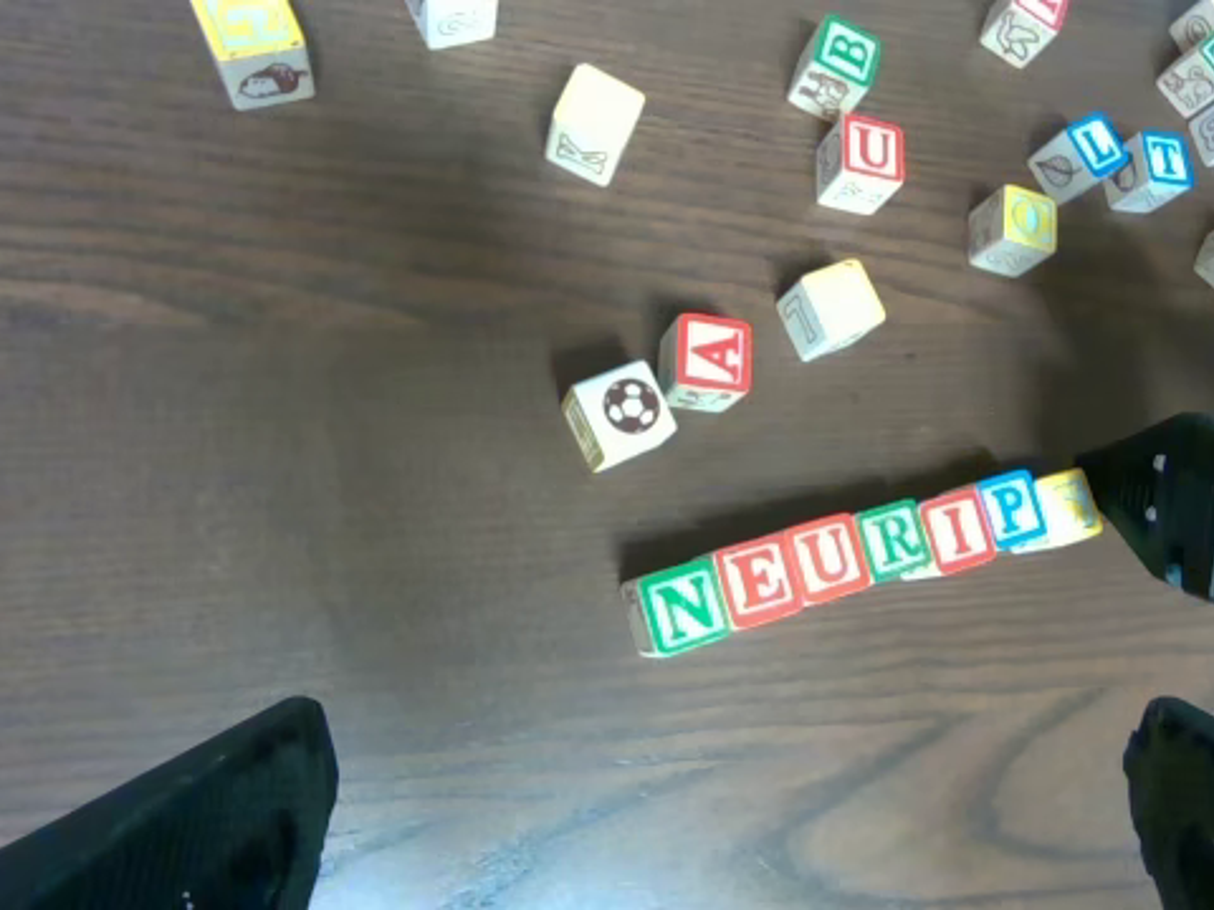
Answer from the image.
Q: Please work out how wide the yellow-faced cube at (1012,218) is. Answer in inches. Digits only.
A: 1.6
